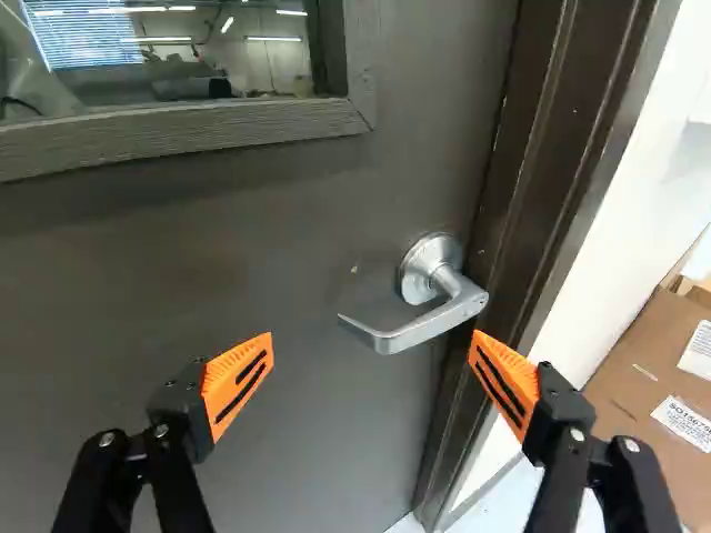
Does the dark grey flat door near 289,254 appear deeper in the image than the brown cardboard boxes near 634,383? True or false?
false

